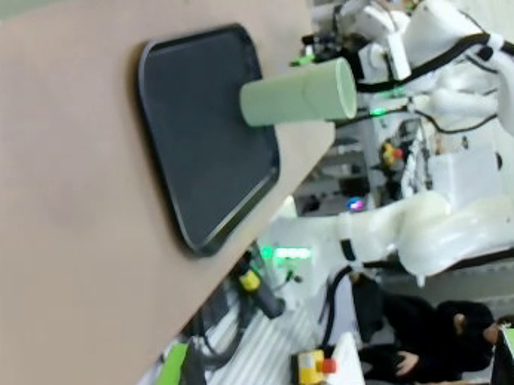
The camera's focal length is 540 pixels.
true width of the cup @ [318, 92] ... 7.2 cm
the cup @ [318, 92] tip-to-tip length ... 17.2 cm
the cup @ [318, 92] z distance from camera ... 74.9 cm
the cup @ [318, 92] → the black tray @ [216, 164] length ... 17.2 cm
